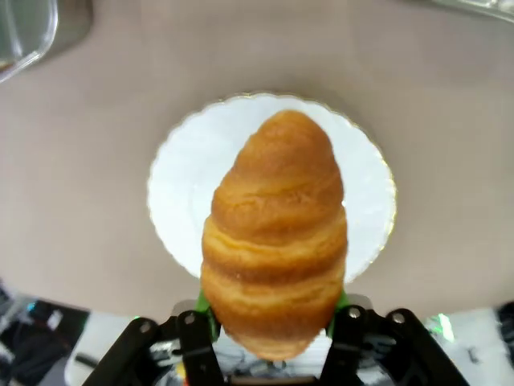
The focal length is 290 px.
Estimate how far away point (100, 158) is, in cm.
25.3
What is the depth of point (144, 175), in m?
0.259
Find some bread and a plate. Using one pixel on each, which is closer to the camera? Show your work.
Bread: pixel (274, 241), depth ≈ 9.1 cm
Plate: pixel (198, 152), depth ≈ 22.8 cm
Comparison: 9.1 < 22.8
Answer: bread
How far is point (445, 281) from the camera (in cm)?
29.8
